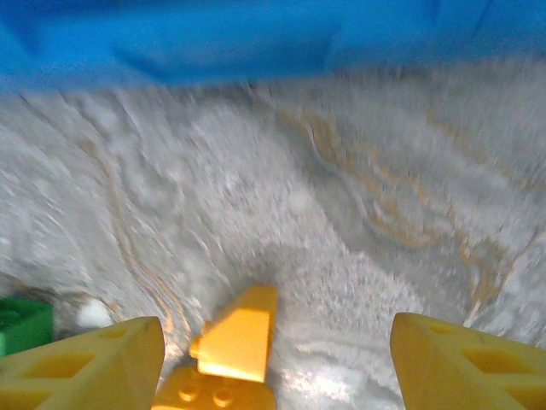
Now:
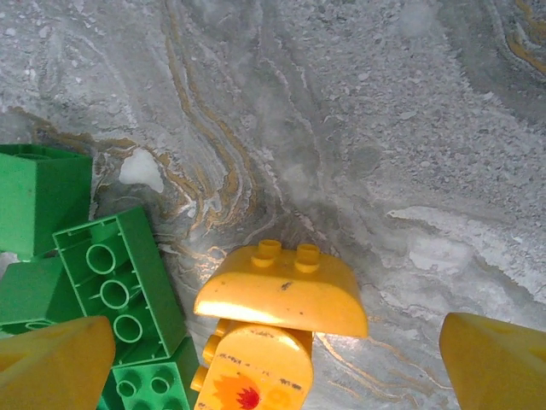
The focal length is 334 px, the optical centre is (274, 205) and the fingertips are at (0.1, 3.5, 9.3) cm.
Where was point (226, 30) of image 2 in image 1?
[157, 208]
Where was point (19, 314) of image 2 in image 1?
out of view
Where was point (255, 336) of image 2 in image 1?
out of view
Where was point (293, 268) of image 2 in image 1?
[212, 403]
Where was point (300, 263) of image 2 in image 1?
[218, 398]
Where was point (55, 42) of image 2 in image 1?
[25, 219]
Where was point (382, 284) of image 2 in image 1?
[298, 405]
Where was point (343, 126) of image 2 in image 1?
[253, 281]
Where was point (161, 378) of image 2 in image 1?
out of view
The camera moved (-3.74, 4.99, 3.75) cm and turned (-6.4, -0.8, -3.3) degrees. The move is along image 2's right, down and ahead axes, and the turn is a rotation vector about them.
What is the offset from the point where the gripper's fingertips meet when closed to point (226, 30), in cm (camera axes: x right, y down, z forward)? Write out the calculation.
In image 1: (157, 208)
Lens distortion: small
With the camera's turn undone = (157, 208) rotated by (6.4, 0.8, 3.3) degrees = (163, 164)
Disparity in y = 164 − 30 = 134 px
Pixels from centre = 164 − 205 = -41 px
Depth = (focal length × move down − pixels from centre × move ahead) ÷ disparity = (334 × 4.99 − (-41) × 3.75) ÷ 134 = (1666.66 − (-153.75)) ÷ 134 = 1820.41 ÷ 134 = 13.6 cm
Right of the camera = (x − centre x) × depth ÷ focal length = (226 − 274) × 13.6 ÷ 334 = -2.0 cm
Down from the camera = (y − centre y) × depth ÷ focal length = (30 − 205) × 13.6 ÷ 334 = -7.1 cm
From the fingertips = (right, down, depth) − fingertips = (-2.0, -7.1, 13.6) − (0.1, 3.5, 9.3) = (-2.1, -10.6, 4.3) cm
Would the fingertips close on that exact spot? no
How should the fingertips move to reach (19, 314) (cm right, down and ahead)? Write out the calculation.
In image 1: out of view, so can't triangulate
Depth by eye ≈ 13.6 cm
Right of the camera = (x − centre x) × depth ÷ focal length = (19 − 274) × 13.6 ÷ 334 = -10.4 cm
Down from the camera = (y − centre y) × depth ÷ focal length = (314 − 205) × 13.6 ÷ 334 = 4.4 cm
From the fingertips = (right, down, depth) − fingertips = (-10.4, 4.4, 13.6) − (0.1, 3.5, 9.3) = (-10.5, 0.9, 4.3) cm
Would the fingertips close on that exact spot? no
